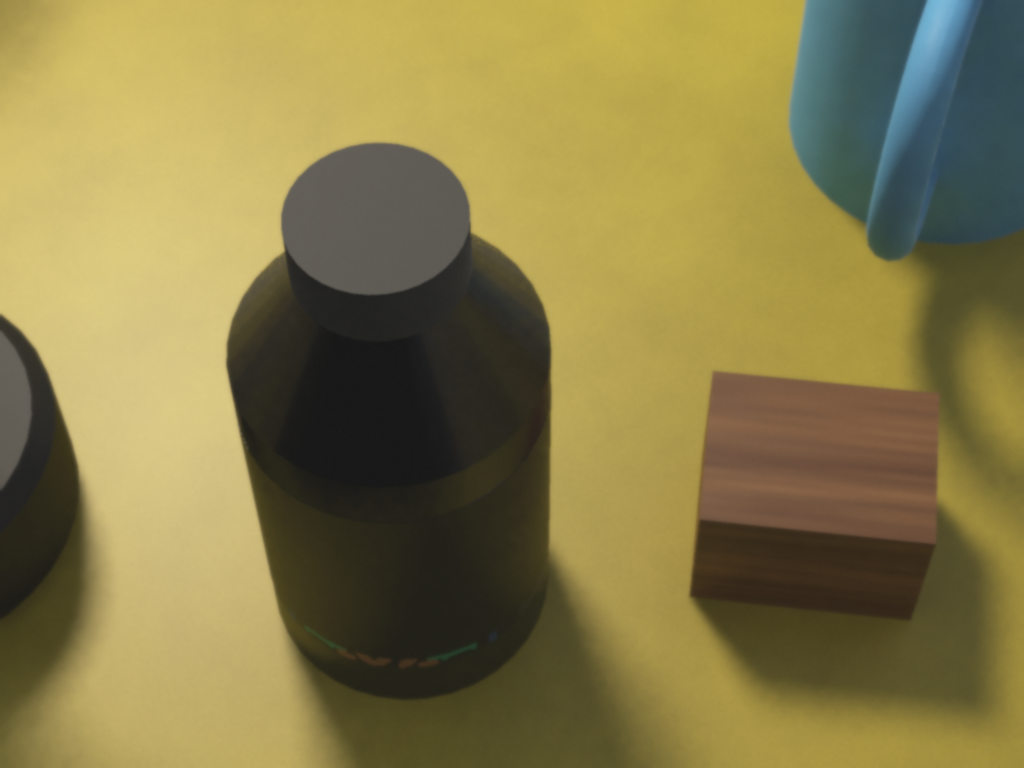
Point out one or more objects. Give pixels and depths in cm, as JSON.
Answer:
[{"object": "bottle", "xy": [396, 427], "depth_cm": 35.6}, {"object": "mug", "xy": [860, 104], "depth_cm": 46.6}]

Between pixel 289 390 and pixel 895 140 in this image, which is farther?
pixel 895 140

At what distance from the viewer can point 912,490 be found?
419 millimetres

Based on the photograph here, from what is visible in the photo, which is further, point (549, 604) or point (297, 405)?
point (549, 604)

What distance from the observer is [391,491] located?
1.188 ft

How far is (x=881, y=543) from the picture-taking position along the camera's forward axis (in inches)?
16.35

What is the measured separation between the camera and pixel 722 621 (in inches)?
17.35

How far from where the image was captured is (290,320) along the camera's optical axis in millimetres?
356

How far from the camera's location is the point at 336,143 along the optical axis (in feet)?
1.665

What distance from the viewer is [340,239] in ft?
1.123

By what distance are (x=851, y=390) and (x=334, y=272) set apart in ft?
0.439

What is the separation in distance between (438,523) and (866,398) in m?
0.102

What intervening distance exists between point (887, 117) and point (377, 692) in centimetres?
16.1

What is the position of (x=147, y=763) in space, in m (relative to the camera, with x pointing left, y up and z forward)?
(0.071, -0.074, 0.425)

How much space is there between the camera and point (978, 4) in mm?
419

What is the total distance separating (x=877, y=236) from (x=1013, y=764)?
0.351 feet

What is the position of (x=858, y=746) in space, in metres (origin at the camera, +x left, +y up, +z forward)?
(-0.068, -0.071, 0.426)

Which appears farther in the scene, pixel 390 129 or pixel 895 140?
pixel 390 129
